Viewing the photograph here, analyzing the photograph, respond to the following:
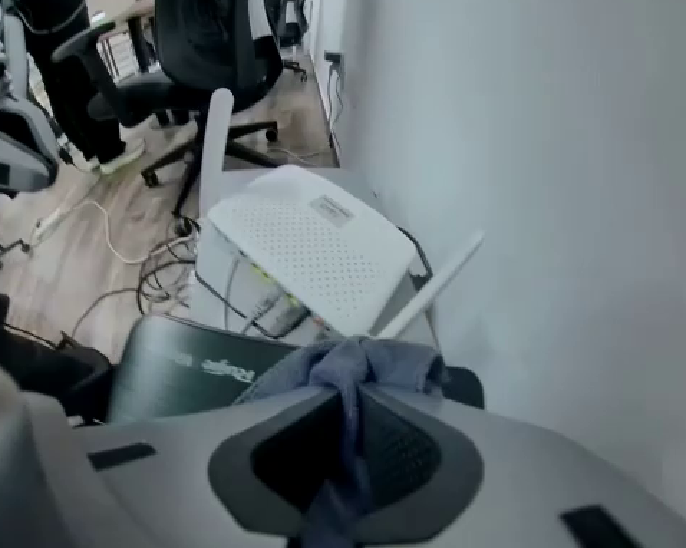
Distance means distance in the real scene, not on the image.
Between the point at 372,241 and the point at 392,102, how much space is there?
28.7 cm

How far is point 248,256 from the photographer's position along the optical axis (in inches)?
6.66

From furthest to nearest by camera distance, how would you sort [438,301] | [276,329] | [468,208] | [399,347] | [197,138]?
[197,138], [438,301], [468,208], [276,329], [399,347]

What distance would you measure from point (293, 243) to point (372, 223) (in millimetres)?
77

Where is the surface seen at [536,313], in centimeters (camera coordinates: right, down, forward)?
(14.3, 2.9, 12.6)

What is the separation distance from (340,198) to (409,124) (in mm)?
178

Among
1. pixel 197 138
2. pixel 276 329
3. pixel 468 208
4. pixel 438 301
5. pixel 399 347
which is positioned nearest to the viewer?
pixel 399 347

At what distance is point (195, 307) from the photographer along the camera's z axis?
174 mm

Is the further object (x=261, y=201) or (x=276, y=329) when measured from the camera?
(x=261, y=201)

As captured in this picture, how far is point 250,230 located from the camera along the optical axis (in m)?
0.179

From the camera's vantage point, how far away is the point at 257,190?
20.2 cm

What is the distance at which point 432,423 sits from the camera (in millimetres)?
61

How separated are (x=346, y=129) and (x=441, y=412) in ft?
2.480

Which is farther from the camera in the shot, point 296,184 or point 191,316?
point 296,184

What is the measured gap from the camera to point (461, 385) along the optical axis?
131mm

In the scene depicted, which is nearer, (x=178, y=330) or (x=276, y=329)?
(x=178, y=330)

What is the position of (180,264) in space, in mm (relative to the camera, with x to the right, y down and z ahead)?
(-527, -31, 612)

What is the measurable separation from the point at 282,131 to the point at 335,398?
1274 millimetres

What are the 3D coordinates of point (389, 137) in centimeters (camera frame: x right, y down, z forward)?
(7.9, -23.8, 33.5)

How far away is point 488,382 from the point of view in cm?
17.5

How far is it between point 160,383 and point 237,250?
12.1 cm

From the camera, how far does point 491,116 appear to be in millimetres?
138

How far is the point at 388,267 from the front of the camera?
18.1cm
